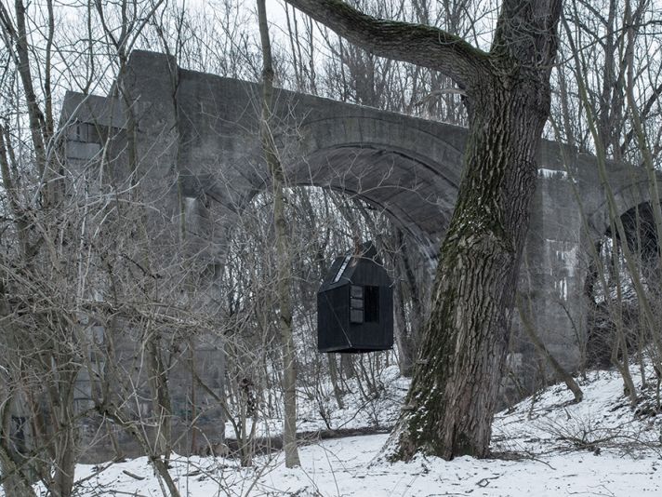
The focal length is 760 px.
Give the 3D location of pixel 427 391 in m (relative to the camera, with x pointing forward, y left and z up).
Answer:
(6.08, -0.77, -1.14)

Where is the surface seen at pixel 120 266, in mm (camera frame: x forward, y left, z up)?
(4050, 1113, -96)

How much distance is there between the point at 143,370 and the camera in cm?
880

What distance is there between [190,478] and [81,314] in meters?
3.62

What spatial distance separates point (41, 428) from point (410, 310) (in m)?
13.3

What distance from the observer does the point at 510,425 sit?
1023cm

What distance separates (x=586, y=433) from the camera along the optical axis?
6.95 metres

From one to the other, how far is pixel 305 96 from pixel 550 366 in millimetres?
5929

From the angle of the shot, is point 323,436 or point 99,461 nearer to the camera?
point 99,461

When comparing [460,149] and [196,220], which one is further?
[460,149]

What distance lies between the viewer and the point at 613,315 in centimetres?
924

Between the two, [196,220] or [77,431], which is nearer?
[77,431]

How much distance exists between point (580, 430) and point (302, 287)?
39.0 feet

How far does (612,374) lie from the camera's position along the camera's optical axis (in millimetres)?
11996

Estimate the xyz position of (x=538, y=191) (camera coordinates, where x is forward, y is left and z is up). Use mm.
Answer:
(12845, -3508, 965)

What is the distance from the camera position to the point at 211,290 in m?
8.74

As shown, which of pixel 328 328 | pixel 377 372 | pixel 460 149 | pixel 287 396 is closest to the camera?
pixel 287 396

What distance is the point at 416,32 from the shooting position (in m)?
6.36

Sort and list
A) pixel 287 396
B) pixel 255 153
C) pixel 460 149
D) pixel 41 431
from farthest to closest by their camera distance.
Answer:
1. pixel 460 149
2. pixel 255 153
3. pixel 287 396
4. pixel 41 431

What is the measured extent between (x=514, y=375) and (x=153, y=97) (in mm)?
7078

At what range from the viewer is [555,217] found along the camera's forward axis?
509 inches

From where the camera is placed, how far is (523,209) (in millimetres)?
6451

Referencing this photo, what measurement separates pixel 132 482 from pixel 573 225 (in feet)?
30.0
